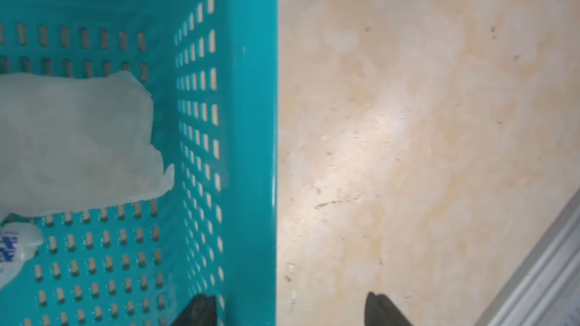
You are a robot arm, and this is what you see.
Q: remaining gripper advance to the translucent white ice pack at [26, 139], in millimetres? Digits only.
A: 44
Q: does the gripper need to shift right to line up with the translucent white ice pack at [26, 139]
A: No.
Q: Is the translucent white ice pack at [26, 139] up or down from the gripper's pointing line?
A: up
